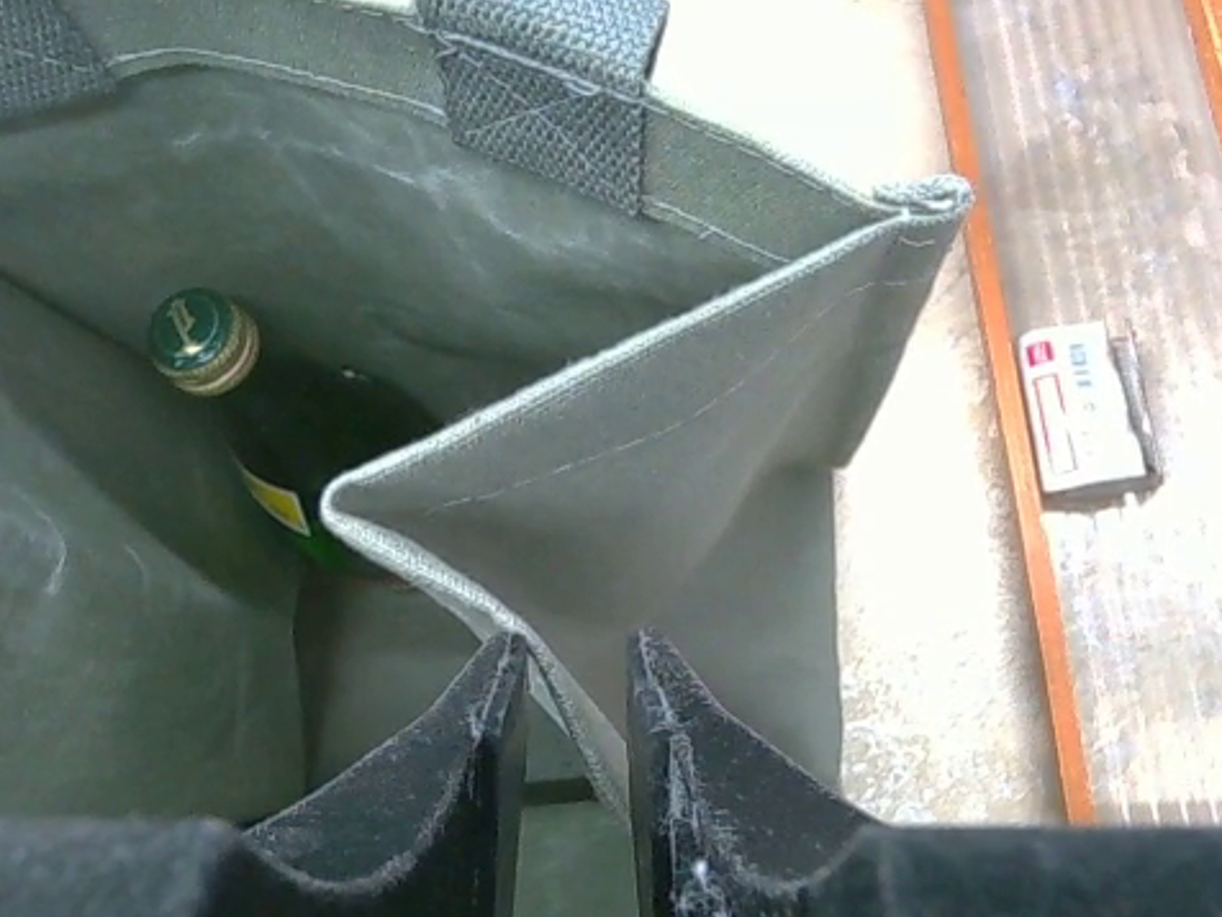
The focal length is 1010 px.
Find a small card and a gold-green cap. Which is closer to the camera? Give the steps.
Small card: at (1082, 404), depth ≈ 39.7 cm
Gold-green cap: at (209, 342), depth ≈ 27.8 cm
Compare the depths: 27.8 < 39.7
Answer: gold-green cap
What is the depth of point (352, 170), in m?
0.232
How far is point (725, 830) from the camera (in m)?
0.076
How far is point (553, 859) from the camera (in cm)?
34.8
